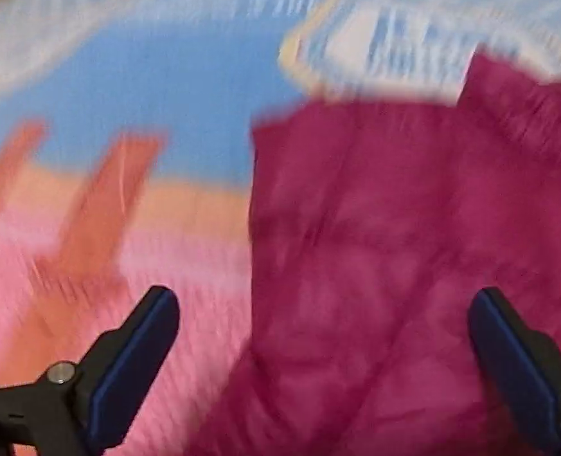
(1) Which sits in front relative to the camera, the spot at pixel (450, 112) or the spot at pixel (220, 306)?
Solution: The spot at pixel (220, 306)
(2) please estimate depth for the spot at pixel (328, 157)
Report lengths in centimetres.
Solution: 17.9 centimetres
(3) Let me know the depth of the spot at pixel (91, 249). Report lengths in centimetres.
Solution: 19.5 centimetres
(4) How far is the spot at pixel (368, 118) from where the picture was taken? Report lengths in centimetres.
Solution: 19.6 centimetres
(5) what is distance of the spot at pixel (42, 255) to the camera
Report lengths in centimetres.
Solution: 19.3 centimetres
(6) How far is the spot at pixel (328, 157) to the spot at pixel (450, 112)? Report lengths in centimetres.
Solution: 8.9 centimetres
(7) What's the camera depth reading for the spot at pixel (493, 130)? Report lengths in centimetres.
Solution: 20.4 centimetres
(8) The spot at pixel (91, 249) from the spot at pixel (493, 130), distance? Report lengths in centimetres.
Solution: 23.9 centimetres
